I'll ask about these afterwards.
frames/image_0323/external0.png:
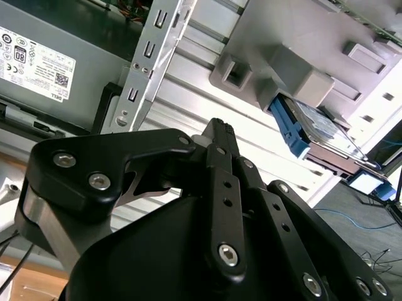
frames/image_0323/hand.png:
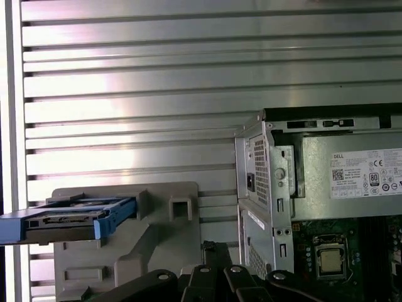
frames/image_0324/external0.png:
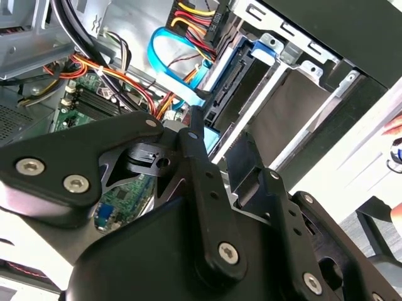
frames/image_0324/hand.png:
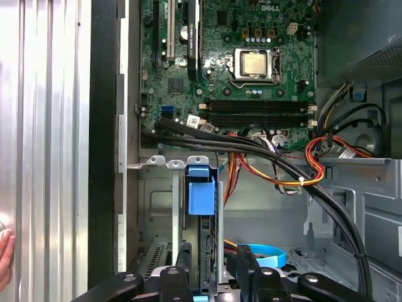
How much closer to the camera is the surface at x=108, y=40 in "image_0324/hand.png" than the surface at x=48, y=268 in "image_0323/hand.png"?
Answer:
185mm.
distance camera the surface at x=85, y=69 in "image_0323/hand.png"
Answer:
382mm.
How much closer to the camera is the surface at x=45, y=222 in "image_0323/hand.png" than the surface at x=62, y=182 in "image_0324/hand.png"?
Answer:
130mm.
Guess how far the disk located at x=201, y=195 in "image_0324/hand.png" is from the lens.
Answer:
201mm.
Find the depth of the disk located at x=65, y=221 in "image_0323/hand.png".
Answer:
223mm.
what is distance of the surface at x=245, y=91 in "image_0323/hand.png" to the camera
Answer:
387mm.
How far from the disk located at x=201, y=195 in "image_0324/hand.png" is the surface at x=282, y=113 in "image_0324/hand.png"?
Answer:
204mm.
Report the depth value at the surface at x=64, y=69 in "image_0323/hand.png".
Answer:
382mm.
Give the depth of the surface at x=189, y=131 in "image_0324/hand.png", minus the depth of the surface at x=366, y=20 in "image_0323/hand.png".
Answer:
-123mm.
